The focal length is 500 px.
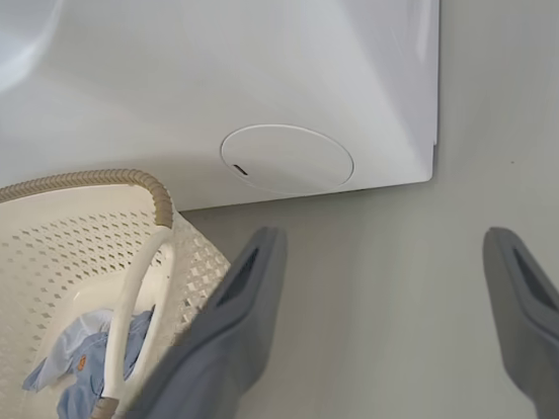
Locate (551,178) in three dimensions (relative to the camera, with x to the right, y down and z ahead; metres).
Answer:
(0.207, -0.022, 0.351)

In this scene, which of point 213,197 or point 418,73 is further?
point 213,197

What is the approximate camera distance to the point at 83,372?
1.443 feet

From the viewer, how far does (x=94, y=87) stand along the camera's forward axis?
34.4cm

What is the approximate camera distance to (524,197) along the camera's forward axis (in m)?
0.357

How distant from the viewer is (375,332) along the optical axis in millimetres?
378

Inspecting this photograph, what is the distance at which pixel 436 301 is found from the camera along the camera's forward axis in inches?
14.23

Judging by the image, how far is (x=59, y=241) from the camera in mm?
515

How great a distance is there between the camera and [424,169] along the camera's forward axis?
37.5 centimetres

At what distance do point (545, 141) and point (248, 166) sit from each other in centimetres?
24.0

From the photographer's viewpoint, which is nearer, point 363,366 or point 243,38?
point 243,38

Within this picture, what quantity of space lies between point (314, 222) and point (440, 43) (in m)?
0.216

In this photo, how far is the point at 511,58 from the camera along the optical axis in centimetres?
41.2

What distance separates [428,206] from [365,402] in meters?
0.154

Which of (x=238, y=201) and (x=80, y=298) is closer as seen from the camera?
(x=238, y=201)

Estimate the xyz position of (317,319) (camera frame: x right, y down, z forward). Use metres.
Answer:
(0.031, 0.086, 0.408)

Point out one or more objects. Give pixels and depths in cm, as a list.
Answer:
- round white cap (286,157): 39.0 cm

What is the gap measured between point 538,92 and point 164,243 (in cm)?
31.7
